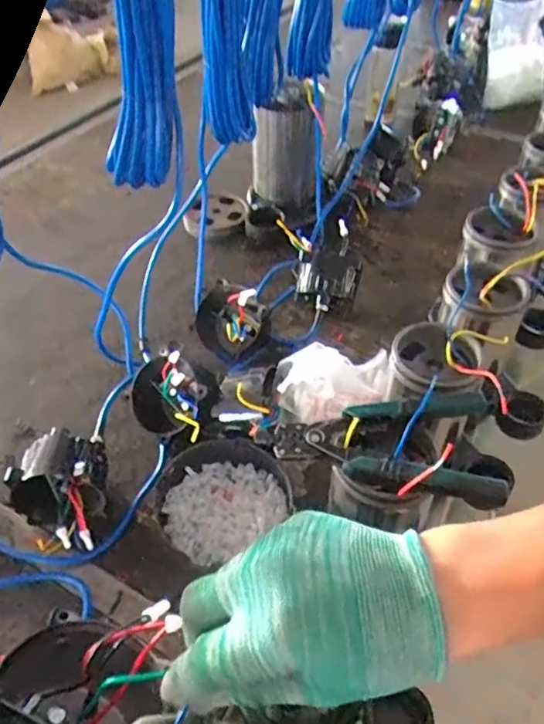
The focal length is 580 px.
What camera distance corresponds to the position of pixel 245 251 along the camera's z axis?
0.97 metres

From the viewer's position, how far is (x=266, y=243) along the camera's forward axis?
3.143ft

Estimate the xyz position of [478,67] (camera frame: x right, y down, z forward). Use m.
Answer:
(0.469, -0.669, 1.320)

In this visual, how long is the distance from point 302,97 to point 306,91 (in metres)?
0.01

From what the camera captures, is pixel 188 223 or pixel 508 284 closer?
pixel 508 284

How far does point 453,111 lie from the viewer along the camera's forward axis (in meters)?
1.16

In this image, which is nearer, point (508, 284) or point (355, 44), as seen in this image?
point (508, 284)

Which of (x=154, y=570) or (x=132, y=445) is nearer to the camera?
(x=154, y=570)

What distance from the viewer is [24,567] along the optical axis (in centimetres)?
60.4

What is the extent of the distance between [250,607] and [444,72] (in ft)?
4.58

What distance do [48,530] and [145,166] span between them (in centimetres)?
40.2

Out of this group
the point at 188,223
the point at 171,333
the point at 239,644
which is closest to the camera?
the point at 239,644

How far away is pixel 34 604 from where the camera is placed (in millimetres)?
582

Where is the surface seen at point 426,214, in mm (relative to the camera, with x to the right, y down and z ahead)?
(281, -269, 1058)

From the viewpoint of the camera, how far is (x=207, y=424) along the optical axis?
67.2 cm

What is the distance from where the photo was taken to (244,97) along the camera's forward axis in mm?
649

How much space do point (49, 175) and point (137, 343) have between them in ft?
1.74

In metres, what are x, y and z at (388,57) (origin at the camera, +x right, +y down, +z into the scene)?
(0.230, -0.603, 1.151)

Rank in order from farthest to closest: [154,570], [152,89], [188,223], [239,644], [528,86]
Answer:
[528,86] → [188,223] → [154,570] → [152,89] → [239,644]

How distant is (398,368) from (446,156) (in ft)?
2.72

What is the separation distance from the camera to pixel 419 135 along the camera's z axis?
4.028ft

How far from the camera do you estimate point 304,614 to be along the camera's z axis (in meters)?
0.26

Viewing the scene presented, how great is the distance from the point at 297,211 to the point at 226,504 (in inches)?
22.06
